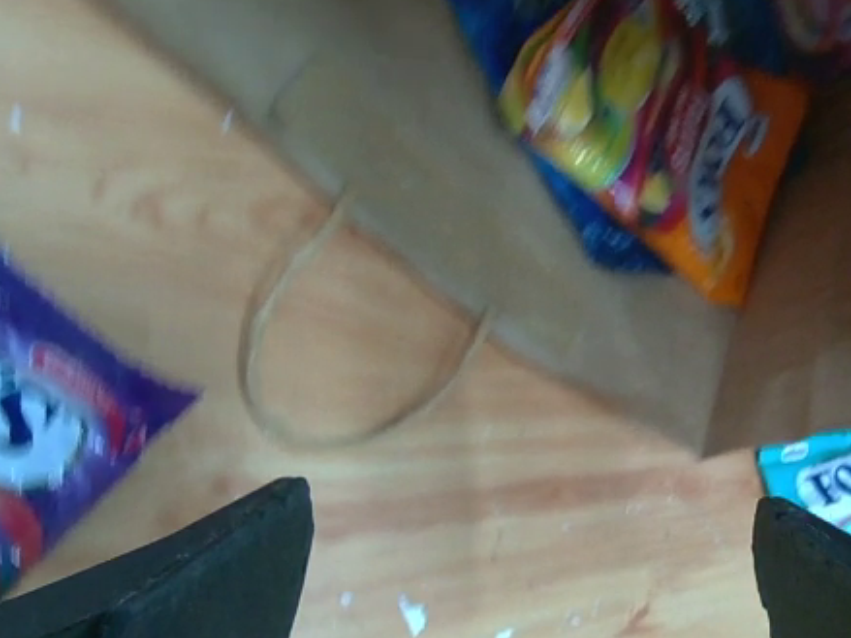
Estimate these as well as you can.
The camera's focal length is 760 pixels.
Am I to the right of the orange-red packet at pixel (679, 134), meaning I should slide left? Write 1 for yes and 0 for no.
0

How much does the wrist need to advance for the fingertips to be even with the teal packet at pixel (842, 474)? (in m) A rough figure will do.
0.18 metres.

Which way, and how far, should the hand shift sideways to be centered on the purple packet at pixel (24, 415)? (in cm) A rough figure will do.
Left by 14 centimetres.

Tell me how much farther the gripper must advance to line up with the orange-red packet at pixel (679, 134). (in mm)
254 millimetres.

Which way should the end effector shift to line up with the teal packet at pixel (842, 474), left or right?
Right.

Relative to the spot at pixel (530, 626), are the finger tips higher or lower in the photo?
Higher.

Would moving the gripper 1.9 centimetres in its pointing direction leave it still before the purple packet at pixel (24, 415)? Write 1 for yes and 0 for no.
1

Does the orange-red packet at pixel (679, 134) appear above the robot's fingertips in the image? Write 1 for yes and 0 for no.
1.

